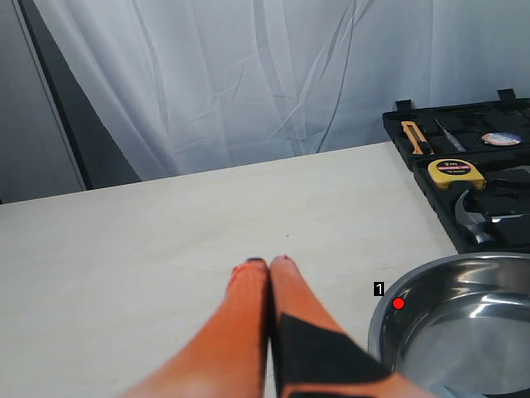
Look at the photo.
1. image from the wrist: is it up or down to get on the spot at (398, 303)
down
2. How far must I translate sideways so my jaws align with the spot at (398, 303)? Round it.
11 centimetres right
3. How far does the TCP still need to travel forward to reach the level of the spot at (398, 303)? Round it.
18 centimetres
